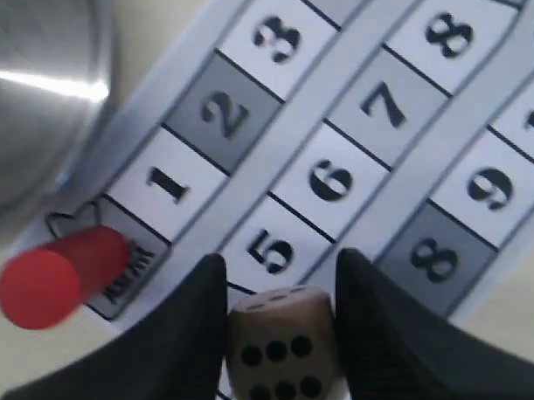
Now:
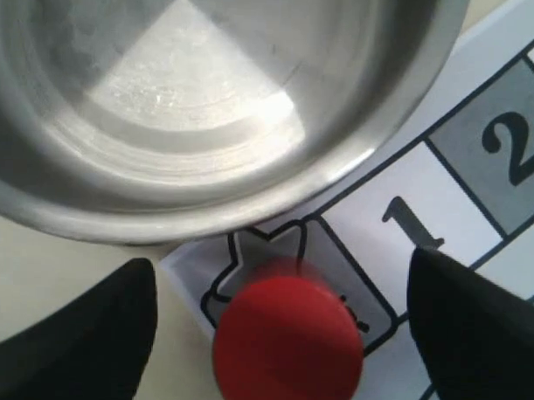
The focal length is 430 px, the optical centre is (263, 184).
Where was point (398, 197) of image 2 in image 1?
[153, 167]
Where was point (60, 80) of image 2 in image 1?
out of view
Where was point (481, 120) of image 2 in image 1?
[196, 99]
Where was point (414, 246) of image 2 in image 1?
[171, 196]
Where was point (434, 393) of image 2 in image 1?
on the gripper
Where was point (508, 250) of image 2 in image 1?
[232, 183]
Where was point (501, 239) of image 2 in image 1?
[225, 176]
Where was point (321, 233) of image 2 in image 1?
[108, 204]
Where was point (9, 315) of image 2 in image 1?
out of view
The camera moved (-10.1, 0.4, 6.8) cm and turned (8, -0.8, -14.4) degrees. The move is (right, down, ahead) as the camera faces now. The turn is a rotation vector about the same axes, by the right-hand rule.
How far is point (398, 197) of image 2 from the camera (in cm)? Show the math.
Match in image 1: (153, 167)
Lens distortion: small
Without the rotation = (153, 167) rotated by (-8, 0.8, 14.4) degrees = (159, 200)
Disparity in x = 159 − 398 = -239 px
Pixels from centre = 159 − 263 = -104 px
Depth = (focal length × move right − pixels from centre × move ahead) ÷ disparity = (430 × (-10.1) − (-104) × 6.8) ÷ (-239) = (-4343 − (-707.2)) ÷ (-239) = -3635.8 ÷ (-239) = 15.2 cm
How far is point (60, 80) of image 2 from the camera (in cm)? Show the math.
Match in image 1: out of view, so can't triangulate
Depth ≈ 15.8 cm
